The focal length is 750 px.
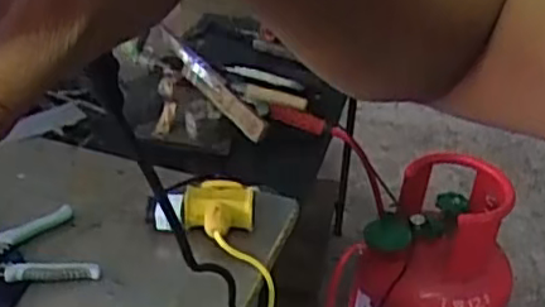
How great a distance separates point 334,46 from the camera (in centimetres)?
32.3

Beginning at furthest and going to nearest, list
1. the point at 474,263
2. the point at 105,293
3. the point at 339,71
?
the point at 474,263, the point at 105,293, the point at 339,71

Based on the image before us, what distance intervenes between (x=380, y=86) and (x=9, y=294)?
0.555m

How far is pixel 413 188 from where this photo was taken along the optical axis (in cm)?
149.9

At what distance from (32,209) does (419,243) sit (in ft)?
2.468

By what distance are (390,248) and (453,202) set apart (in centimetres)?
15.5

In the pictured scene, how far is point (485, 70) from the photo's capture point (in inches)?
14.99

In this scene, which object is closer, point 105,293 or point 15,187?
point 105,293

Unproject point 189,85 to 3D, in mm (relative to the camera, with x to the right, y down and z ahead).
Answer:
(-148, -122, 1357)

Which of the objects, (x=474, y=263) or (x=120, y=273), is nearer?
(x=120, y=273)

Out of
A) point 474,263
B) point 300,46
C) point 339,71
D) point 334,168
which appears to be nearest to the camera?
point 300,46

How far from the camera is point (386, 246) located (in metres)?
1.386

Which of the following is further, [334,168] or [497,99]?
[334,168]

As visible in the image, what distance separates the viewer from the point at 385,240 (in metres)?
1.374

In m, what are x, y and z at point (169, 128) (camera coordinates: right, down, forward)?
(-0.184, -0.045, 1.351)

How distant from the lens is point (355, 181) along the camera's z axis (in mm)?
2315

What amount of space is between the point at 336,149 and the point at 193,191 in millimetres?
1092

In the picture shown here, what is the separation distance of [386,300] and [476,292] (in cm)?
16.4

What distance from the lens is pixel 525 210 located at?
2438 mm

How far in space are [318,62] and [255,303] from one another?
0.557 metres

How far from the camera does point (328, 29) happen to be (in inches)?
11.89

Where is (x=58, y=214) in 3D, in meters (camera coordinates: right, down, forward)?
(-0.251, 0.071, 0.878)

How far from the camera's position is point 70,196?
0.939 meters
